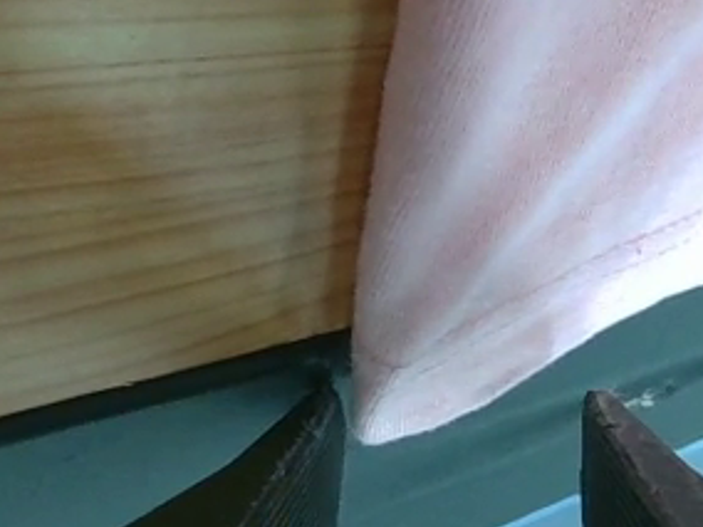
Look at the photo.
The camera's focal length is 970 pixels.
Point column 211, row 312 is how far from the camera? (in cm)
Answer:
approx. 11.8 cm
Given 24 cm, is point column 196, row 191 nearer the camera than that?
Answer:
yep
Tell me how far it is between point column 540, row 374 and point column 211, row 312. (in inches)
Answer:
approx. 3.3 in
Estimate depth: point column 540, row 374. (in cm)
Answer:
approx. 18.2 cm
